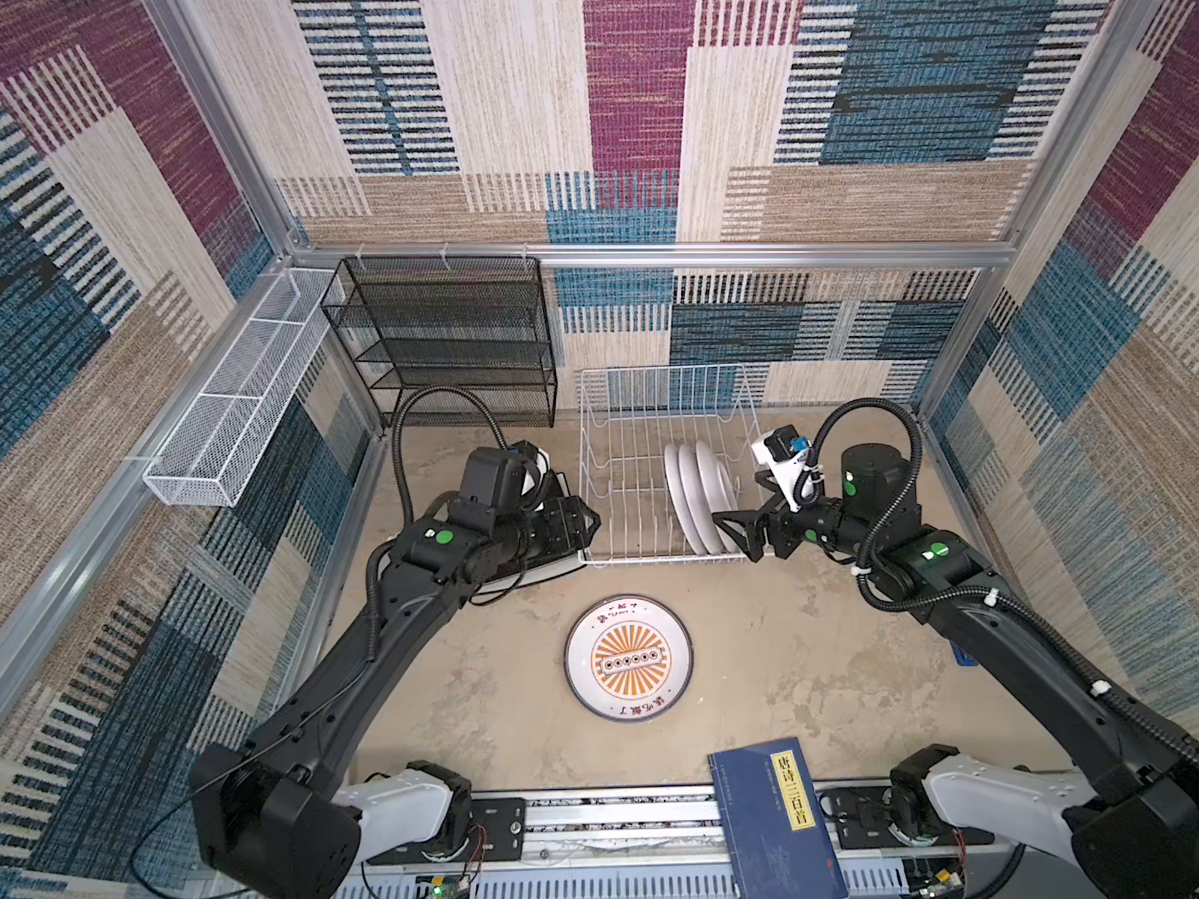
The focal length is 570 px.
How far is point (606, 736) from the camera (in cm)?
82.0
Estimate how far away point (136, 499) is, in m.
0.63
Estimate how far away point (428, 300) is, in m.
1.04
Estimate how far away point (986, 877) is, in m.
0.72
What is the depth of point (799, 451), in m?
0.63
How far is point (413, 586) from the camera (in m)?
0.50
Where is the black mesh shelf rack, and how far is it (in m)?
(437, 341), 1.117 m
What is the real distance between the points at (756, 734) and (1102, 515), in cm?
58.0
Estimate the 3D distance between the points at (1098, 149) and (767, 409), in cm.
65.9
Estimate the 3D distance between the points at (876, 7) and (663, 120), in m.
0.29
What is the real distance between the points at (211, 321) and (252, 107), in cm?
30.2
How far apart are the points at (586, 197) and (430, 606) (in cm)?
69.0
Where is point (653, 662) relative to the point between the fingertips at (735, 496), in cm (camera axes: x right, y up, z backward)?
-10.2, -26.3, -13.5
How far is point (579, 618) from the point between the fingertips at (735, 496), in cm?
34.7
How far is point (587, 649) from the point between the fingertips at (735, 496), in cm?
35.2
